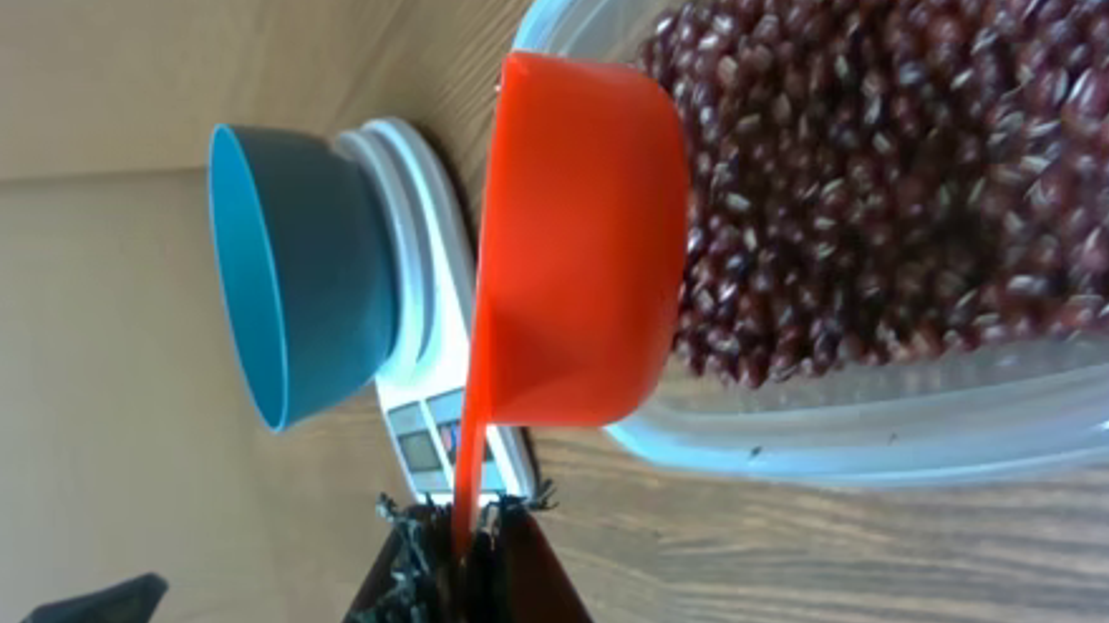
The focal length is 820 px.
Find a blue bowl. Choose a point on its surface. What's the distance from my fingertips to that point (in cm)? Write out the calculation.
Where the fingertips would meet: at (488, 552), depth ≈ 9.5 cm
Blue bowl: at (298, 215), depth ≈ 37.6 cm
Forward = object depth - fingertip depth = 37.6 - 9.5 = 28.1 cm
Right of the fingertips ≈ -8.8 cm
Down from the fingertips ≈ -5.1 cm
Distance = √(forward² + right² + down²) = √(28.1² + (-8.8)² + (-5.1)²) = 29.9 cm
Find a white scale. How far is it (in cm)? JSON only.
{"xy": [422, 379], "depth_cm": 45.1}
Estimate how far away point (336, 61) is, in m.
0.578
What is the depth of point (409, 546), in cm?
7.7
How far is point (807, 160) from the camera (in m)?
0.170
